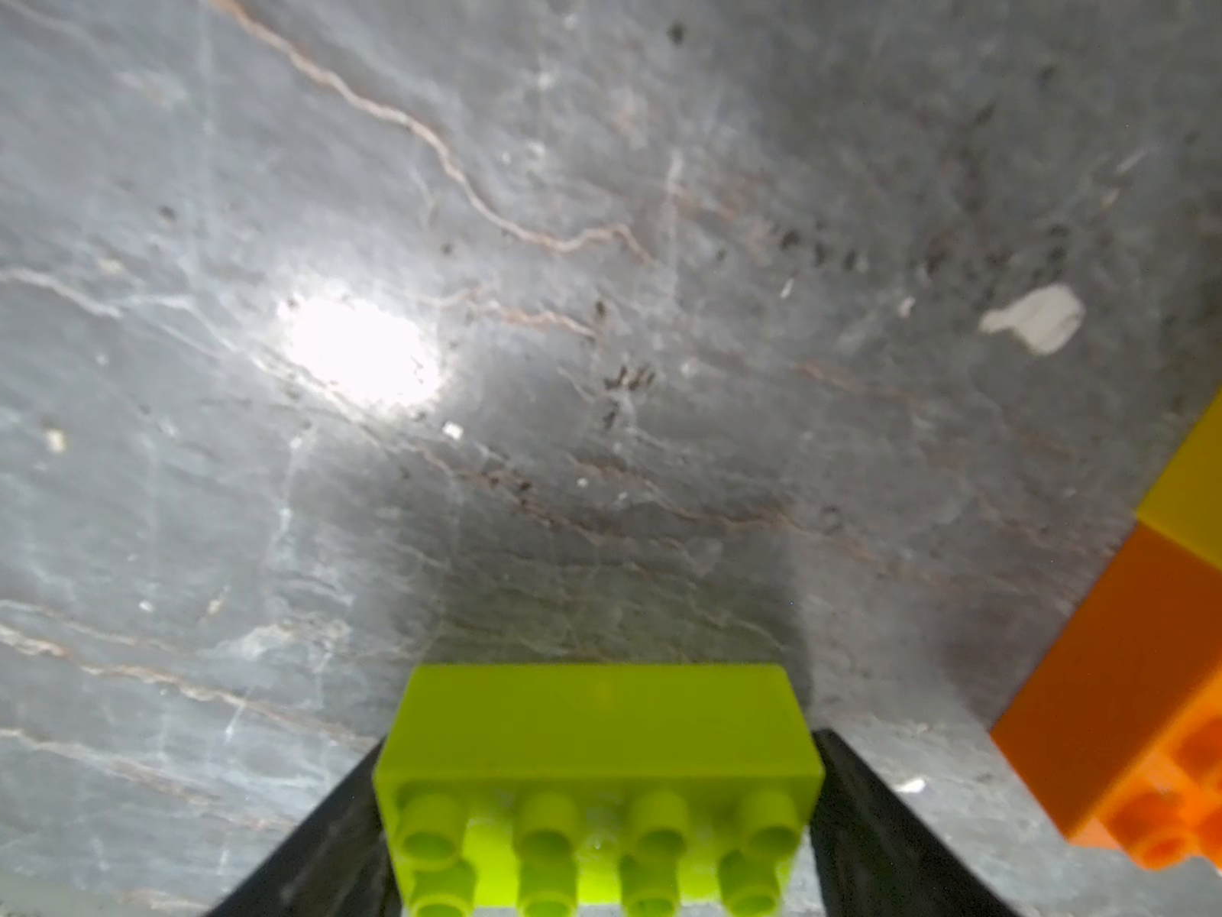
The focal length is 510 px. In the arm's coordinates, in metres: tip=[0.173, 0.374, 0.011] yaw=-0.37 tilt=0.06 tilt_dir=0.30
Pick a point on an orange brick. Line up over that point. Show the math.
Orange brick: at (1194, 708)
Going straight down, the gripper lands at: (626, 753)
Offset right in the picture ≈ 0.080 m
Offset up in the picture ≈ 0.027 m
Picture right, in the arm's axes = (cos(yaw), sin(yaw)) = (cos(-0.37), sin(-0.37)) = (0.932, -0.362)
Picture up, in the arm's axes = (-sin(yaw), cos(yaw)) = (0.362, 0.932)
Move = offset right · picture right + offset up · picture up = 0.080 · (0.932, -0.362) + 0.027 · (0.362, 0.932) = (0.084, -0.004) m
Target = tip + move = (0.173, 0.374) + (0.084, -0.004) = (0.257, 0.370) m
Length of the move = √(0.084² + (-0.004)²) = 0.084 m
Lined up to begin with (within 0.02 m)? 0.084 ≥ 0.02, so no
